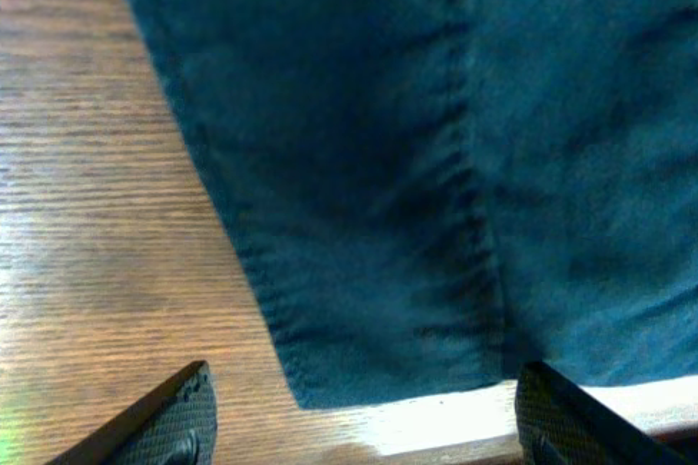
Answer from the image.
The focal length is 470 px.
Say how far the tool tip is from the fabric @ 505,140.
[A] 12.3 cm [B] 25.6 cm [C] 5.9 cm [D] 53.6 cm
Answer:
[C]
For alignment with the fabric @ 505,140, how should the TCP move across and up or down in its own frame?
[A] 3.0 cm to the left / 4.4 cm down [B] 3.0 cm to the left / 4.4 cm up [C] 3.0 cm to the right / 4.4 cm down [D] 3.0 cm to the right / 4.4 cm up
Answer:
[D]
